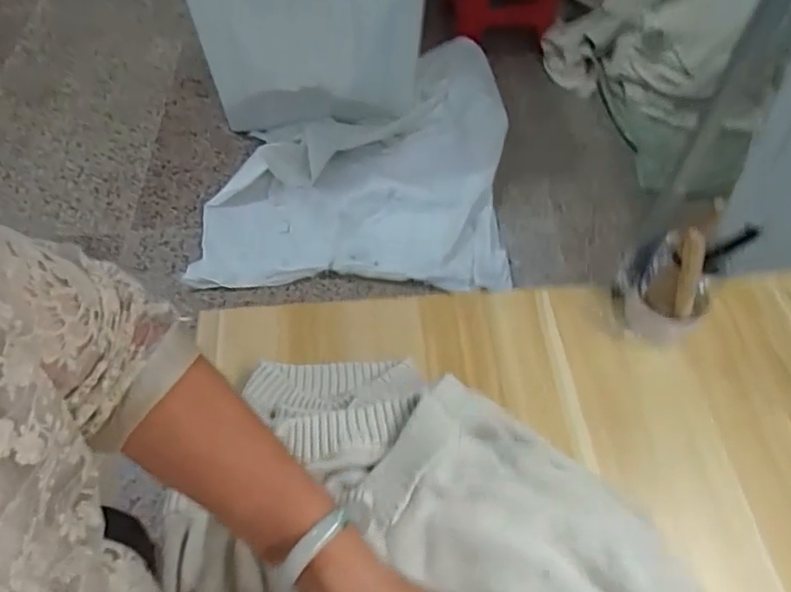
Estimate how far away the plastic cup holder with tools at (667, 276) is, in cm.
65.7
